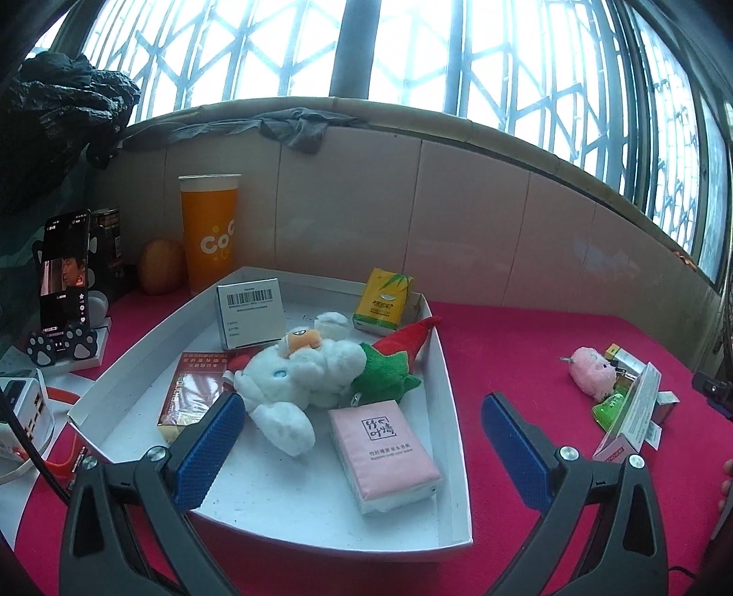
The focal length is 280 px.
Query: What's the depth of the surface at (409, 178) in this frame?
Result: approx. 37 centimetres
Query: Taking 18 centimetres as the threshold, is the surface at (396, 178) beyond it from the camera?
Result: yes
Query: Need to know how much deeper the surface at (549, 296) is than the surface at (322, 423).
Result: approx. 27 centimetres
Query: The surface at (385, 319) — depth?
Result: approx. 31 centimetres
